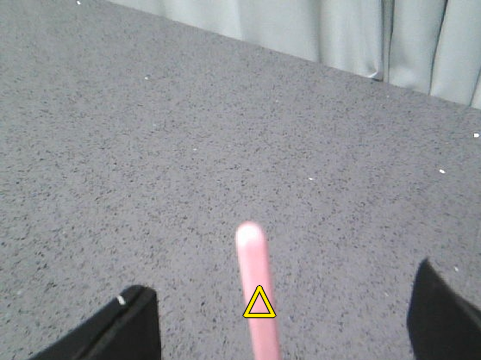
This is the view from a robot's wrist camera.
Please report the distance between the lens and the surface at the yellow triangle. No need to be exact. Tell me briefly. The z-distance from the camera to the surface at the yellow triangle is 11cm.
